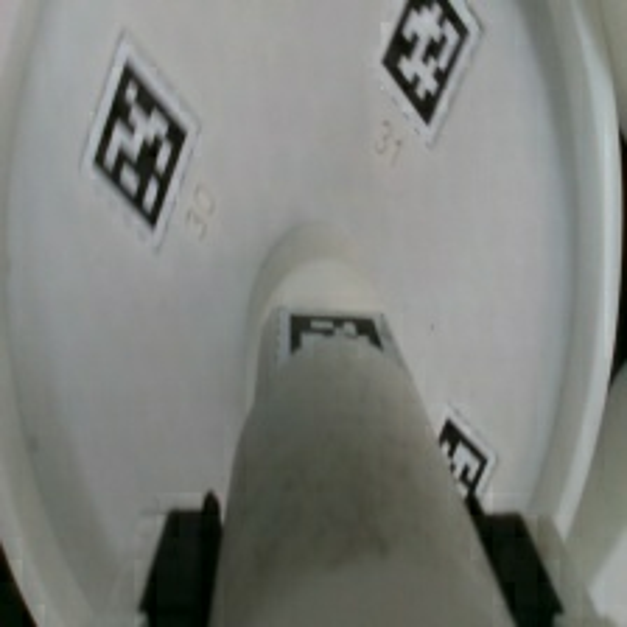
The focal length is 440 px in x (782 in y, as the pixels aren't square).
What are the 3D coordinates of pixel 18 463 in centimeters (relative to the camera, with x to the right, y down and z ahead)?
(-9.9, 2.9, 14.7)

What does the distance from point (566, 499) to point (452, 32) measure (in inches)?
4.16

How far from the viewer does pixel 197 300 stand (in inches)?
5.72

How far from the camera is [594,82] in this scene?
14.0 centimetres

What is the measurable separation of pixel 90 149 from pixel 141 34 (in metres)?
0.025

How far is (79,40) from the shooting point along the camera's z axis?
12.8 cm

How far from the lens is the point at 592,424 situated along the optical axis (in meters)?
0.161

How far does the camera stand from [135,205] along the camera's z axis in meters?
0.138

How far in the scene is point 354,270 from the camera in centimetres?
14.8

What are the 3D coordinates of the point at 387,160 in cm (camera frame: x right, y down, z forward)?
(2.3, -2.7, 14.5)

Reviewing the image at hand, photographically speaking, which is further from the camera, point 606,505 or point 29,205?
point 606,505

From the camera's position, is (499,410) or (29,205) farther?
(499,410)

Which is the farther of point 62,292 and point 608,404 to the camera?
point 608,404

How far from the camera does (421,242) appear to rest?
0.497ft

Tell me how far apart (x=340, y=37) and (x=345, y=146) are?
0.019m

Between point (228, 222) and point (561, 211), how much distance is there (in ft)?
0.375

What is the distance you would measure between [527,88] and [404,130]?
42mm

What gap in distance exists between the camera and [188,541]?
8.0cm

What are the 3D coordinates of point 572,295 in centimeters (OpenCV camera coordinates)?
(9.2, -0.3, 16.0)

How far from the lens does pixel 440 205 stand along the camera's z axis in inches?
5.90

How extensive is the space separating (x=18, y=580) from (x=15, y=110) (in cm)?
8.8
